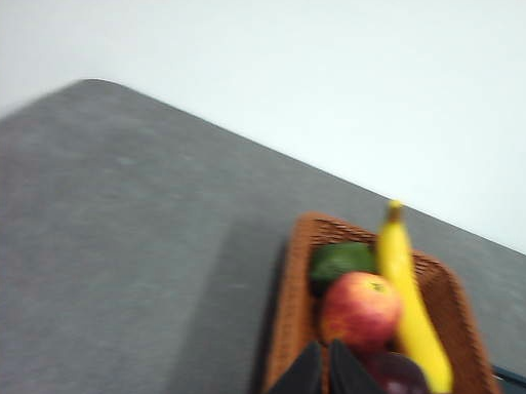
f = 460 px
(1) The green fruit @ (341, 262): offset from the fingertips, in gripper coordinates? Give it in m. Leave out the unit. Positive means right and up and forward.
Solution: (+0.015, -0.101, +0.304)
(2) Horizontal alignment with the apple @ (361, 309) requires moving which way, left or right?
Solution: right
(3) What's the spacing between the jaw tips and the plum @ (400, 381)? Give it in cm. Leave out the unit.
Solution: 22.6
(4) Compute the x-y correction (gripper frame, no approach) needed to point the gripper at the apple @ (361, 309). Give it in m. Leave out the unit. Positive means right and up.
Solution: (+0.028, -0.113)
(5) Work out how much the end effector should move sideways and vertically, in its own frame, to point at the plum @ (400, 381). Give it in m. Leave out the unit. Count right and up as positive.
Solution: (+0.052, -0.137)
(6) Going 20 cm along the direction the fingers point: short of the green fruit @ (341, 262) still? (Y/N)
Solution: Y
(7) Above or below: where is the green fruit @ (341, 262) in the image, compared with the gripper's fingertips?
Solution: above
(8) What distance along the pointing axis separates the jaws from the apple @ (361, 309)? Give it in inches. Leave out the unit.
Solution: 9.1
